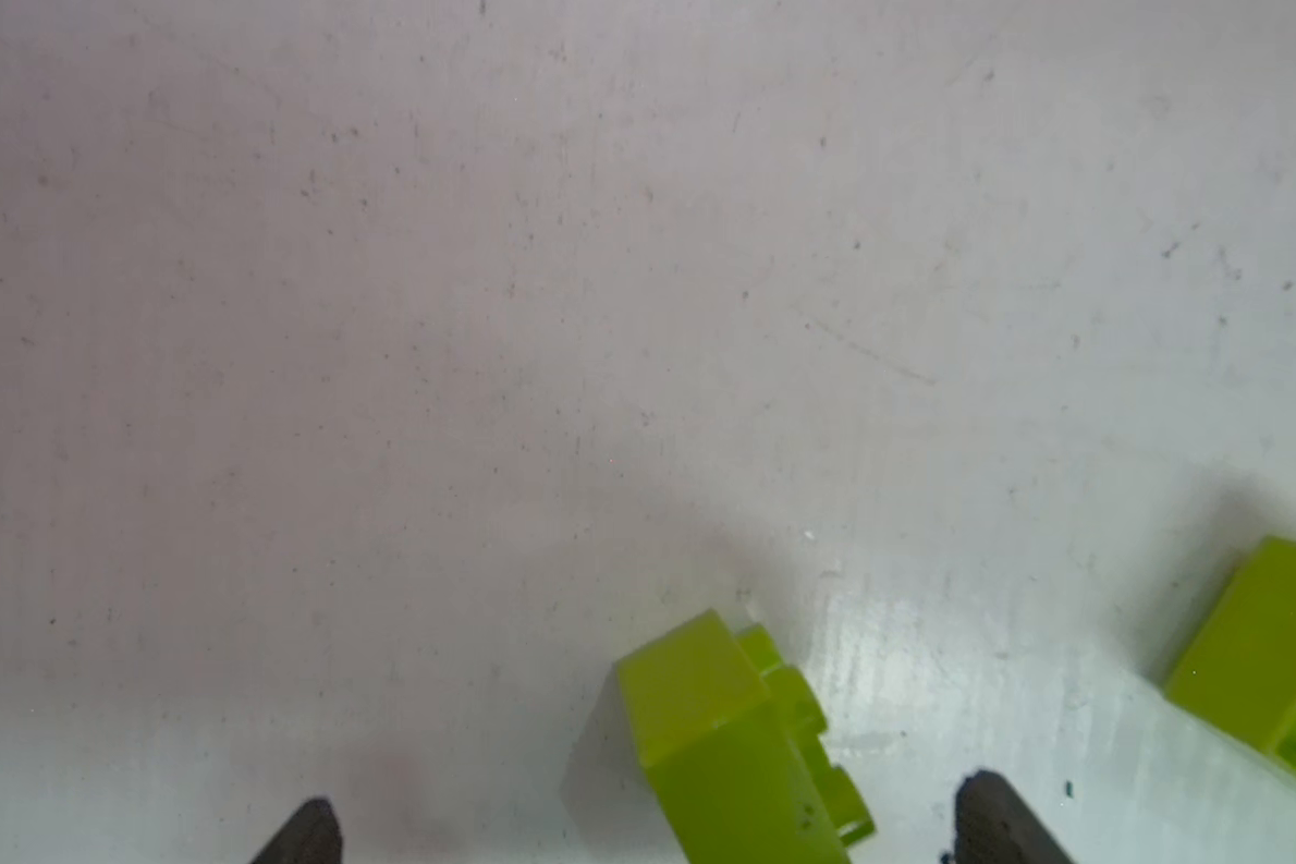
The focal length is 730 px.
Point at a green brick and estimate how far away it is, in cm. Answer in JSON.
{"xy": [726, 721], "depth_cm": 9.4}
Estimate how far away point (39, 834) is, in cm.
12.1
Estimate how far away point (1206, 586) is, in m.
0.126
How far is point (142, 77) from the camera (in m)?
0.110
